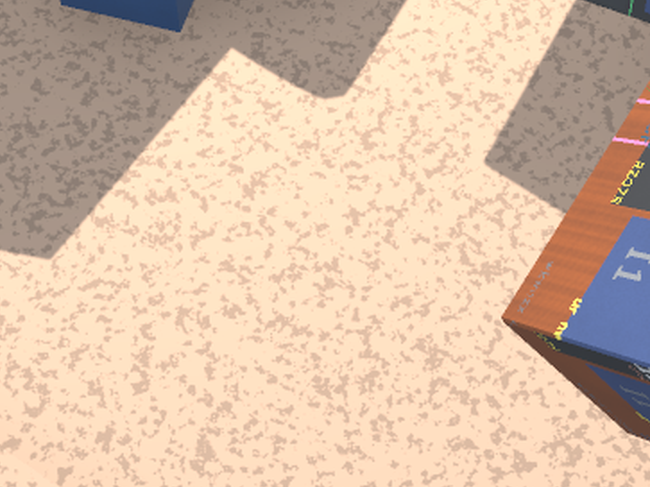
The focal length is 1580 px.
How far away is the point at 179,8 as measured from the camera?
54.9 cm

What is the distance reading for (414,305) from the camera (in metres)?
0.50

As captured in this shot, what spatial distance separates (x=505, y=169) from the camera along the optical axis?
528 mm

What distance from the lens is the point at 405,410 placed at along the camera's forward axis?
1.584 feet

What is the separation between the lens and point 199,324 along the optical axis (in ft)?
1.64
